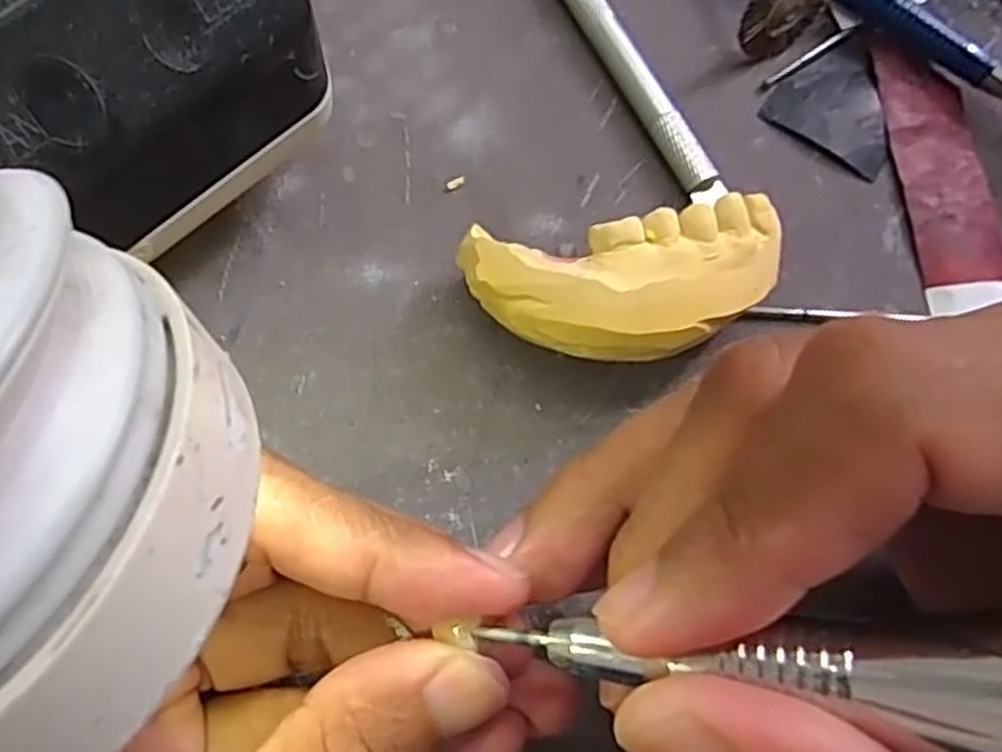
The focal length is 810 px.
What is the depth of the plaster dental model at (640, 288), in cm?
17.2
